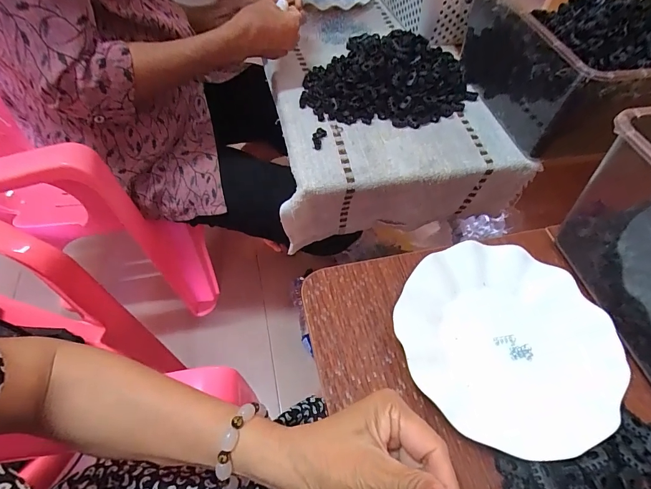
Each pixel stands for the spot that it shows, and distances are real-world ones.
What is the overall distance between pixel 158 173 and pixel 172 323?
438mm

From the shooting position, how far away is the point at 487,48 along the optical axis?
59.6 cm

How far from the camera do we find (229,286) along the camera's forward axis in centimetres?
89.7

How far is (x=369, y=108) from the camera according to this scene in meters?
0.53

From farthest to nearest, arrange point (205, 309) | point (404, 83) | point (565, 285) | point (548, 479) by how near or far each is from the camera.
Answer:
point (205, 309) > point (404, 83) > point (565, 285) > point (548, 479)

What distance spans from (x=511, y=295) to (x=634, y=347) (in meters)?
0.11

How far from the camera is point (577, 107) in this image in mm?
442

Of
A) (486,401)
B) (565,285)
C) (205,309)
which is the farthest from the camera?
(205,309)

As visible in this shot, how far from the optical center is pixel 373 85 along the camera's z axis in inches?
21.06

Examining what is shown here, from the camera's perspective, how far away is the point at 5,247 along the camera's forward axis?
408mm

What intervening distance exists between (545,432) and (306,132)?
1.417ft

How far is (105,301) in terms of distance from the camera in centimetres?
50.4

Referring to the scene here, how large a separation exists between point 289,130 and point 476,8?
1.205ft

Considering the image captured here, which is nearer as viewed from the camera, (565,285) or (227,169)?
(565,285)

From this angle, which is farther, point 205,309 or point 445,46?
point 205,309

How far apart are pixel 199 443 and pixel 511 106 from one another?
0.59 metres

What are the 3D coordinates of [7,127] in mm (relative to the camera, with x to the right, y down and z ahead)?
(-604, -222, 687)

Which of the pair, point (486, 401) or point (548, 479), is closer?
point (548, 479)

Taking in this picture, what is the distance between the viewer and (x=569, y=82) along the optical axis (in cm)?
42.1

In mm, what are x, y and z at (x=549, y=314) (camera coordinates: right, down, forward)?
(209, 65, 338)

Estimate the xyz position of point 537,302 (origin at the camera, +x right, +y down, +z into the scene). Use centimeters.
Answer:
(20.2, 5.5, 34.5)

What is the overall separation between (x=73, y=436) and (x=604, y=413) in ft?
1.33

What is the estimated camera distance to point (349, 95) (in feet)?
1.78
